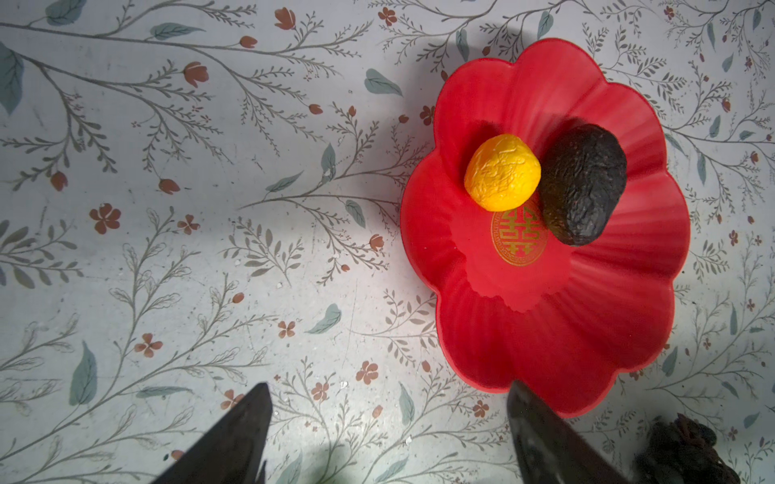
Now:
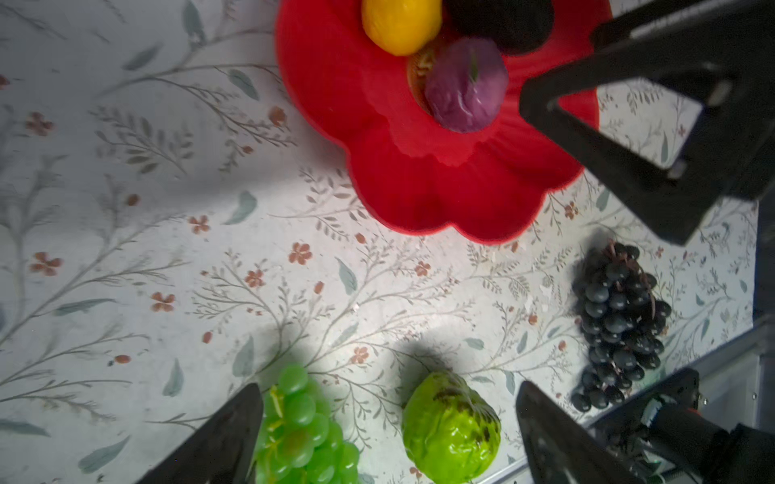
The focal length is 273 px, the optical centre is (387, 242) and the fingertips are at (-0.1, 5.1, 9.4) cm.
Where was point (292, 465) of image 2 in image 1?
out of view
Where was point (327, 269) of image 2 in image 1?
[389, 393]
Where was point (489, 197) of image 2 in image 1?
[555, 356]
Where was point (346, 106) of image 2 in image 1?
[439, 247]
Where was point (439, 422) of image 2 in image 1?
out of view
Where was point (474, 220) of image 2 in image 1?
[539, 382]
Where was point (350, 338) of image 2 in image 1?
[396, 474]
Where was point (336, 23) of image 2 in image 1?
[445, 181]
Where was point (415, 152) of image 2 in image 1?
[485, 292]
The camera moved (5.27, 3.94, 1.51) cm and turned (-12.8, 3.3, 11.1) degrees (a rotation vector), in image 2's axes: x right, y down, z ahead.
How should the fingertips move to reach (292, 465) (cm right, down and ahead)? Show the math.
Same point in image 1: out of view, so can't triangulate
Depth ≈ 16.2 cm
Right of the camera ≈ -5.7 cm
Down from the camera ≈ 12.4 cm
From the fingertips = (right, down, depth) - fingertips = (-5.7, 12.4, 16.2) - (-0.1, 5.1, 9.4) = (-5.6, 7.3, 6.8) cm
Between the fingers? no
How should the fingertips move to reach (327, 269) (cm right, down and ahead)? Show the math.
Same point in image 1: (389, 393)
Lens distortion: small
With the camera's turn undone = (389, 393) rotated by (12.8, -3.3, -11.1) degrees = (395, 320)
Disparity in x = 395 - 327 = 68 px
Pixels from centre = 395 - 387 = 8 px
Depth = (focal length × move right - pixels from centre × move ahead) / disparity = (273 × 5.27 - 8 × 1.51) / 68 = (1438.71 - 12.08) / 68 = 1426.63 / 68 = 21.0 cm
Right of the camera = (x - centre x) × depth / focal length = (327 - 387) × 21.0 / 273 = -4.6 cm
Down from the camera = (y - centre y) × depth / focal length = (269 - 242) × 21.0 / 273 = 2.1 cm
From the fingertips = (right, down, depth) - fingertips = (-4.6, 2.1, 21.0) - (-0.1, 5.1, 9.4) = (-4.5, -3.0, 11.6) cm
Between the fingers? no
